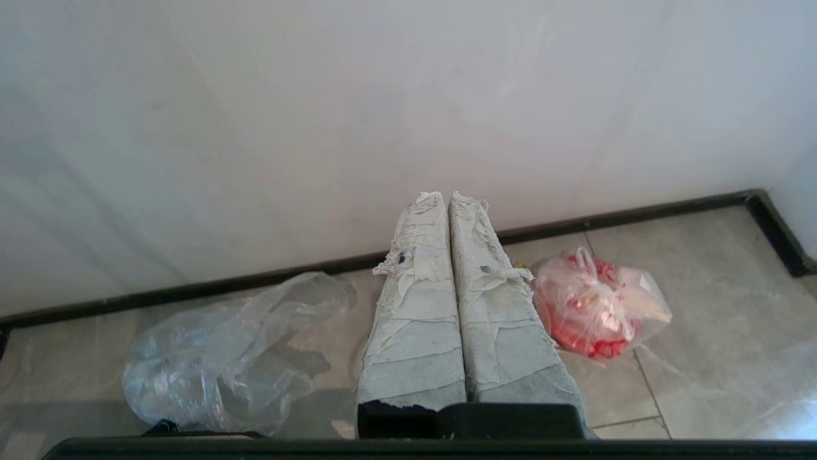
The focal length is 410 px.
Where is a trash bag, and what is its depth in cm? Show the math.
Position in the image: (602, 310)
Edges: (573, 251), (623, 351)
Span in the image = sqrt((623 - 573)^2 + (351 - 251)^2) = 112 px
Real span: about 18.9 cm
Depth = focal length * real span / span in the image = 410 * 18.9 / 112 = 69.2 cm
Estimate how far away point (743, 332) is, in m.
0.747
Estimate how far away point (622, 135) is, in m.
0.640
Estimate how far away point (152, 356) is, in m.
0.707
